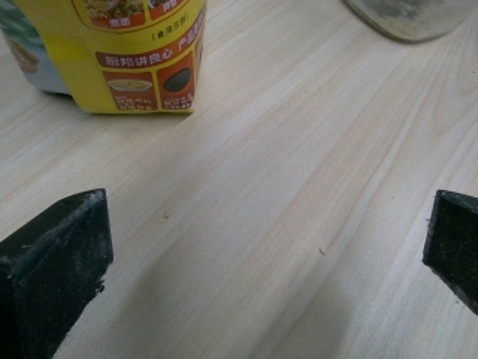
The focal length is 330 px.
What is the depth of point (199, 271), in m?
0.12
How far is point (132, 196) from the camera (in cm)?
12.9
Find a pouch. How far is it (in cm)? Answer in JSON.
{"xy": [139, 51], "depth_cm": 10.3}
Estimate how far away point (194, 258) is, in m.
0.12
